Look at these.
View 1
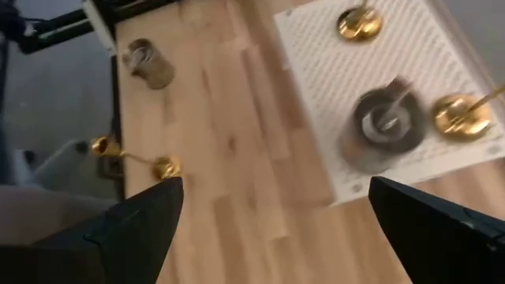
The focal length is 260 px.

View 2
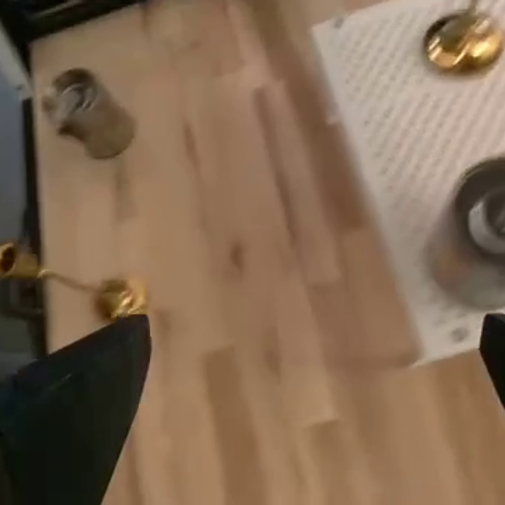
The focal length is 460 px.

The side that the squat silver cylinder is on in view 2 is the right.
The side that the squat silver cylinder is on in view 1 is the right.
